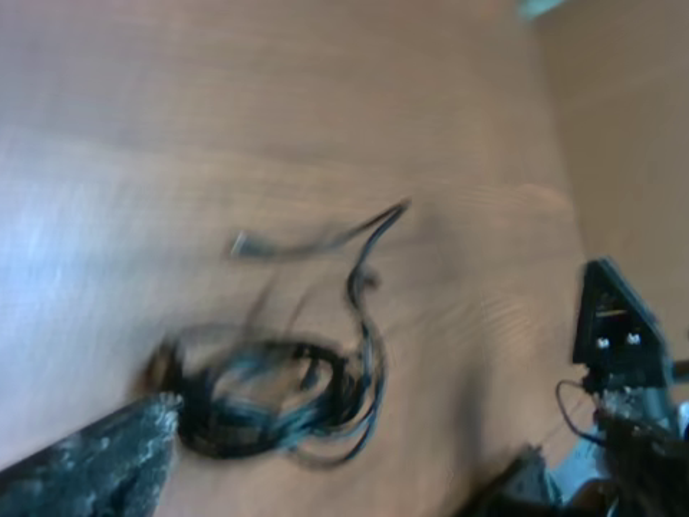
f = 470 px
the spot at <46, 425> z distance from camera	26.6 cm
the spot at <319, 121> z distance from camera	46.0 cm
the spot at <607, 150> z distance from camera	86.1 cm
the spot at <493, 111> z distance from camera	73.9 cm
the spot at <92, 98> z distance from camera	32.0 cm
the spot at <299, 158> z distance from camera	43.1 cm
